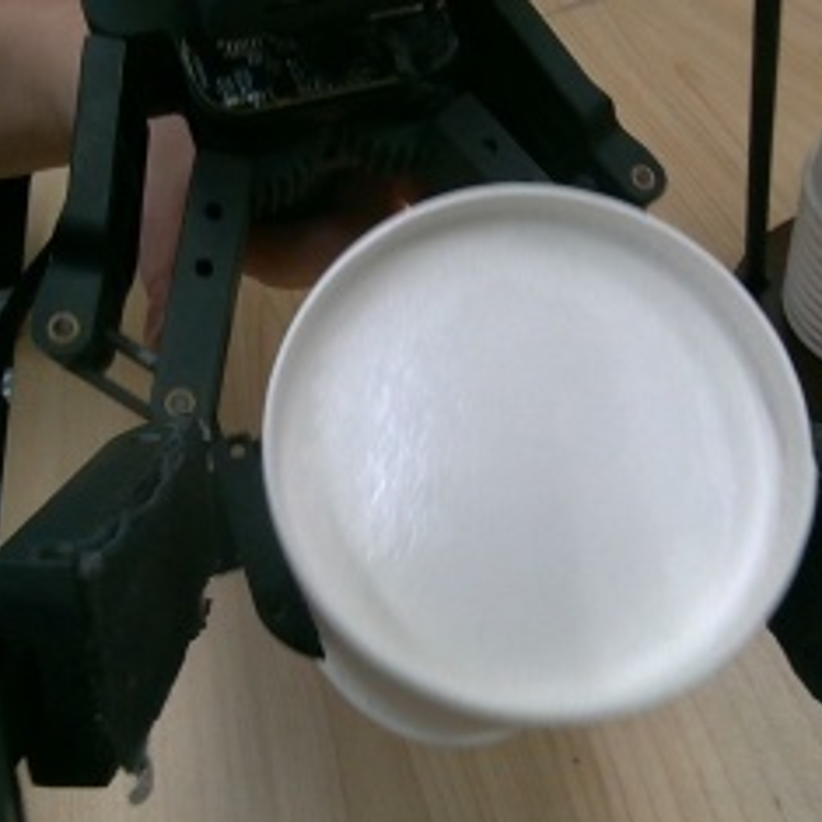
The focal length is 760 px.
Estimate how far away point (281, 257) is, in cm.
17.9
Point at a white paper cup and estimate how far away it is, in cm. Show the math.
Pixel: (540, 463)
Edges: (451, 198), (622, 712)
Apparent size = √((622 − 451)² + (712 − 198)²) = 542 px
True size ≈ 5.3 cm
Distance = focal length × true size / apparent size = 760 × 5.3 / 542 = 7.4 cm
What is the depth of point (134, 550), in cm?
7.2
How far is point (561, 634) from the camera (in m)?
0.074
